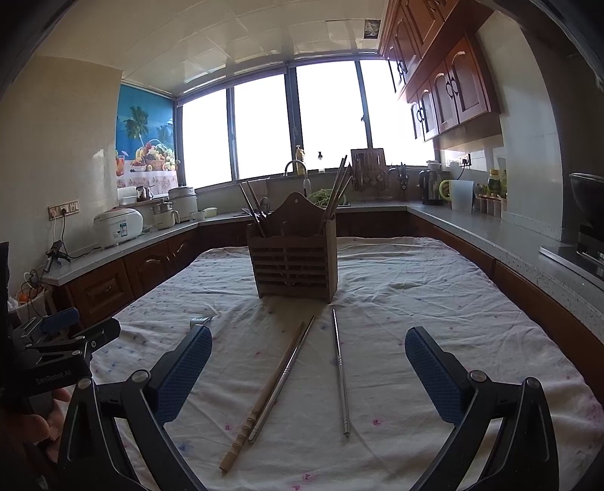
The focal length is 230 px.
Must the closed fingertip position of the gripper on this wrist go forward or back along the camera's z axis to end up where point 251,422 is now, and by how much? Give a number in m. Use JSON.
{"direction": "forward", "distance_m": 0.042}

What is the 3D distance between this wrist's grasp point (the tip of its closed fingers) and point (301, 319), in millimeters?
227

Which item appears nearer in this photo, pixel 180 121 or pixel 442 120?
pixel 442 120

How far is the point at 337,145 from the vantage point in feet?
6.311

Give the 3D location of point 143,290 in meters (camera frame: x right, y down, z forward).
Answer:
(-0.894, 0.172, 1.039)

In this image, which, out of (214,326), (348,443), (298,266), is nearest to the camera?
(348,443)

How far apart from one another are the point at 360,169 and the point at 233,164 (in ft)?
4.198

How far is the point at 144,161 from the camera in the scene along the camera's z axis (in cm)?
165.3

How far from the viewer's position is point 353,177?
1654 millimetres

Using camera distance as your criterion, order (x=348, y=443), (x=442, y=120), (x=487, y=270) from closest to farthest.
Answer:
1. (x=348, y=443)
2. (x=487, y=270)
3. (x=442, y=120)

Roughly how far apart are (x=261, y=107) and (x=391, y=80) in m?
1.278

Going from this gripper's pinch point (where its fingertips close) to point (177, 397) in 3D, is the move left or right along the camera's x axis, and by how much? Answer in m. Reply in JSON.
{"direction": "left", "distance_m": 0.051}

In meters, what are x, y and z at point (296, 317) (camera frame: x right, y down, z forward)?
(-0.015, 0.091, 0.353)

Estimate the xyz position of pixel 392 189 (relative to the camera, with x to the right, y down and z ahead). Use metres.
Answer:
(0.656, -0.530, 1.639)

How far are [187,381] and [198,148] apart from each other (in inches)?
104.86

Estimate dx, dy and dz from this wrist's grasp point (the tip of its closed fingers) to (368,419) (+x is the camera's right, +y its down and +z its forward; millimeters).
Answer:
(54, 106, 37)

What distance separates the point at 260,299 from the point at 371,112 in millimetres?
2087

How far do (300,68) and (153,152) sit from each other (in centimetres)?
167.9

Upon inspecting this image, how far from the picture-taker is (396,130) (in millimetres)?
1787

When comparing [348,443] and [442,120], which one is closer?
[348,443]

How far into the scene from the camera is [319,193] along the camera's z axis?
1689mm

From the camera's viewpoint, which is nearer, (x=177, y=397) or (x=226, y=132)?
(x=177, y=397)

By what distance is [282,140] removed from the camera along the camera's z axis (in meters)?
2.007

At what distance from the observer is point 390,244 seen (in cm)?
64.7

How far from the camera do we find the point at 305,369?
0.792 ft

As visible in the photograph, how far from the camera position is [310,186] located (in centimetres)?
178.8

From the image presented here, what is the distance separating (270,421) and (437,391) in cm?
16.7
